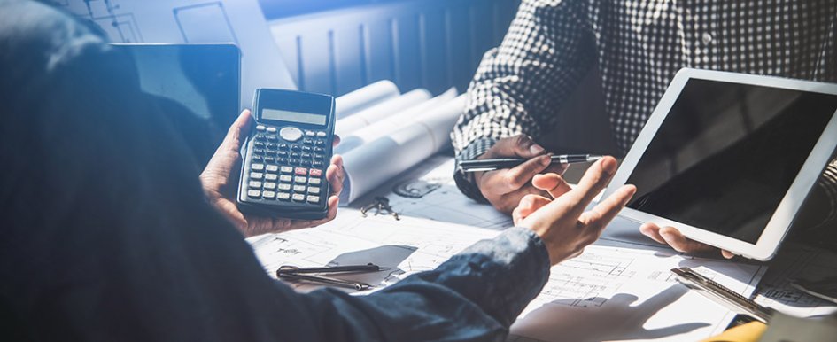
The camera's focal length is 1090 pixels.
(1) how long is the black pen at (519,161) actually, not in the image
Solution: 0.16 m
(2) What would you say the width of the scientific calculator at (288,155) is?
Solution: 0.09 m
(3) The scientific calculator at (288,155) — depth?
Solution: 1.11 m
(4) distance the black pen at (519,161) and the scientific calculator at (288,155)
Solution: 0.28 m
